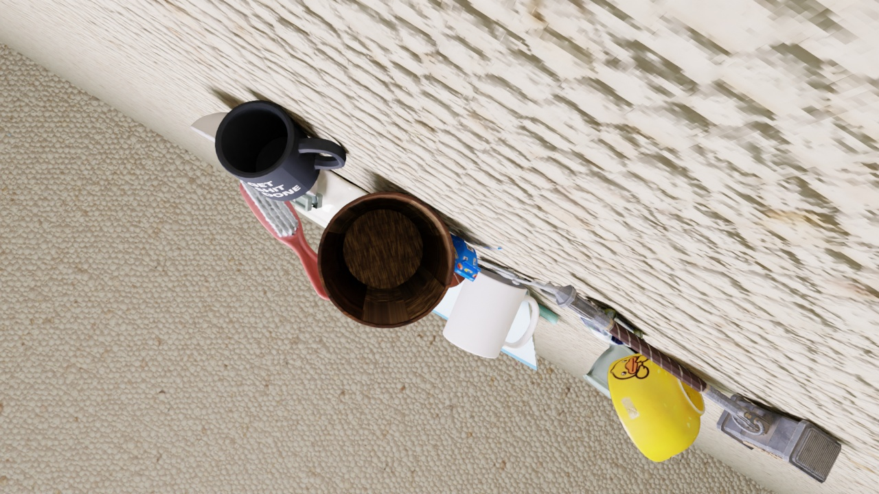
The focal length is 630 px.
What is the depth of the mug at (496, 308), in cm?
77.2
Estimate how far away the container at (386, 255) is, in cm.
68.6
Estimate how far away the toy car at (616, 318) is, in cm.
62.2
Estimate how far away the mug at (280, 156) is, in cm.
57.4
